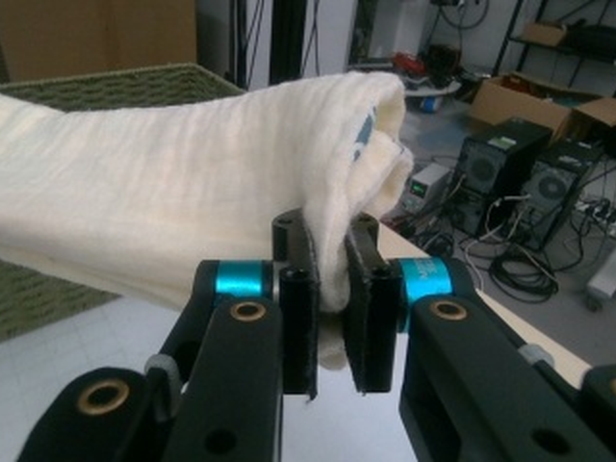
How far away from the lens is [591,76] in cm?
266.7

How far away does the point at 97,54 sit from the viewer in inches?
63.47

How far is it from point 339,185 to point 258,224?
3.7cm

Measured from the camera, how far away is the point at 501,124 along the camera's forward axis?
167.5cm

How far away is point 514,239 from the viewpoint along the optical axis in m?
1.633

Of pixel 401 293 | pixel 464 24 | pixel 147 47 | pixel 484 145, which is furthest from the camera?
pixel 464 24

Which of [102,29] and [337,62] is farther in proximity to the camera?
[337,62]

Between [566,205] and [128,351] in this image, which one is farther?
[566,205]

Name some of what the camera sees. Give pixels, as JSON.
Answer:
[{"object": "cloth", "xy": [112, 203]}]

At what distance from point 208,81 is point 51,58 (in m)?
1.405

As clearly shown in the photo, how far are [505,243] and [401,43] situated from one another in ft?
6.007

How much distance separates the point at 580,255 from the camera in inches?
64.84

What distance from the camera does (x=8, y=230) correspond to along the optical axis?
154mm

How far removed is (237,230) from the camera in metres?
0.128

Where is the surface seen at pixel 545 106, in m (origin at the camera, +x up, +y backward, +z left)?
(0.630, -2.198, -1.201)

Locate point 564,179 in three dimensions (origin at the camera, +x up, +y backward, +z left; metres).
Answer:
(0.171, -1.460, -0.859)

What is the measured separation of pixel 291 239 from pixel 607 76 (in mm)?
3226

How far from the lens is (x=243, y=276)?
80 mm
